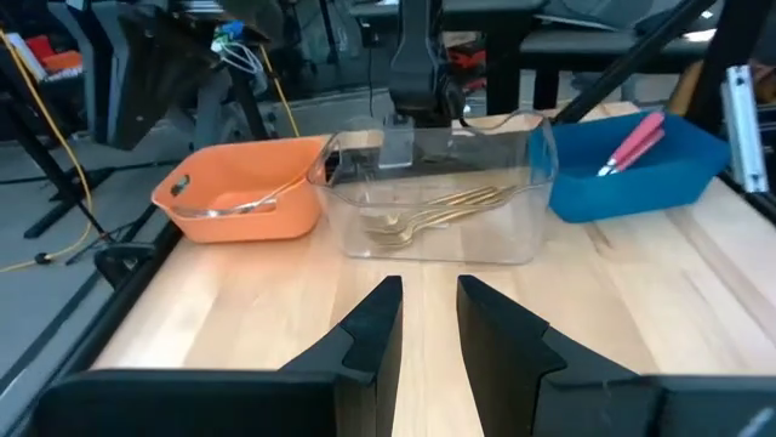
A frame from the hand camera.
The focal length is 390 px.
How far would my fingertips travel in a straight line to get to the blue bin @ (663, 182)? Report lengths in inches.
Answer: around 16.9 inches
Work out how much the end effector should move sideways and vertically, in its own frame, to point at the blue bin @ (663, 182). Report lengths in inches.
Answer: right by 11.2 inches and down by 1.9 inches
